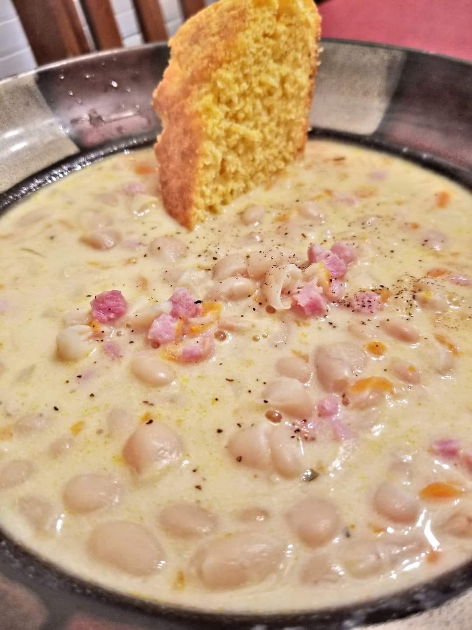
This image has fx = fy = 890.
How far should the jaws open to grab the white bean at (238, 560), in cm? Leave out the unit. 0.9
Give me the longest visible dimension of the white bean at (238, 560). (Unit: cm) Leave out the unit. 1.6
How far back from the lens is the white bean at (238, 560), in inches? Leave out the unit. 6.3
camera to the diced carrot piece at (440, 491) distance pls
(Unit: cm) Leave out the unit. 17.0
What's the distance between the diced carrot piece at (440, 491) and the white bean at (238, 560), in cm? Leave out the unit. 4.2
